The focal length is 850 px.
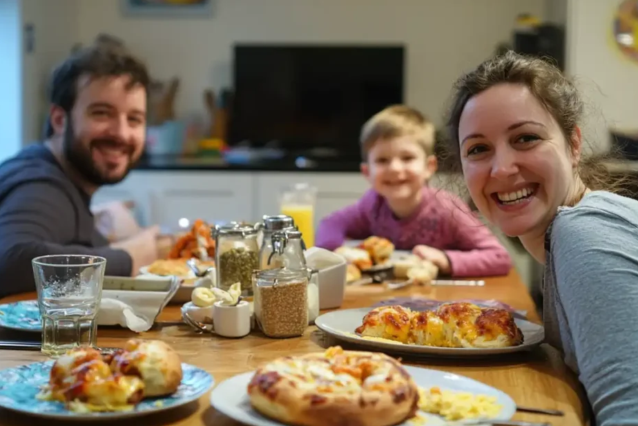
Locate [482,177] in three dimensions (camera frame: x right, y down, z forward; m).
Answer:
(0.27, -0.06, 1.41)

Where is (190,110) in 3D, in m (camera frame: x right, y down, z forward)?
(-0.86, -0.68, 5.65)

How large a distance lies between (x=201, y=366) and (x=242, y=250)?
44 centimetres

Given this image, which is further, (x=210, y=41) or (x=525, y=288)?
(x=210, y=41)

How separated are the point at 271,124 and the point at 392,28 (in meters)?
1.01

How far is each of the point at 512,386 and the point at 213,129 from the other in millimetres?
4568

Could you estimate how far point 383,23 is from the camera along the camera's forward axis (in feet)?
18.2

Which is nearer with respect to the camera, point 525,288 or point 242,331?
point 242,331

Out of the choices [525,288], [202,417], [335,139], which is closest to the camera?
[202,417]

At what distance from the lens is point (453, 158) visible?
1.71 m

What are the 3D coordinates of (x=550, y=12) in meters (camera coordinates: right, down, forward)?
(1.43, -1.23, 5.25)

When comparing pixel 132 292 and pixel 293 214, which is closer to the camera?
pixel 132 292

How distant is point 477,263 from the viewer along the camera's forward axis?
2142mm

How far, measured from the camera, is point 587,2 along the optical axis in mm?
4478

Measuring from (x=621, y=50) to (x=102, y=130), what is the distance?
3.06 metres

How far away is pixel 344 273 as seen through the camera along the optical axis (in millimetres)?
1662

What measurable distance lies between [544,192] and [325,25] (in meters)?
4.40

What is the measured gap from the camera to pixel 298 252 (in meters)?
1.52

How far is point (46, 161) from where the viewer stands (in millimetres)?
2316

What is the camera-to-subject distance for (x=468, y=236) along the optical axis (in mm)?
2338

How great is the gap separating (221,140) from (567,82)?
13.7ft

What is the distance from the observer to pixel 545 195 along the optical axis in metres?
1.37

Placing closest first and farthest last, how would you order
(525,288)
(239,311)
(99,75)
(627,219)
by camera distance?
(627,219), (239,311), (525,288), (99,75)
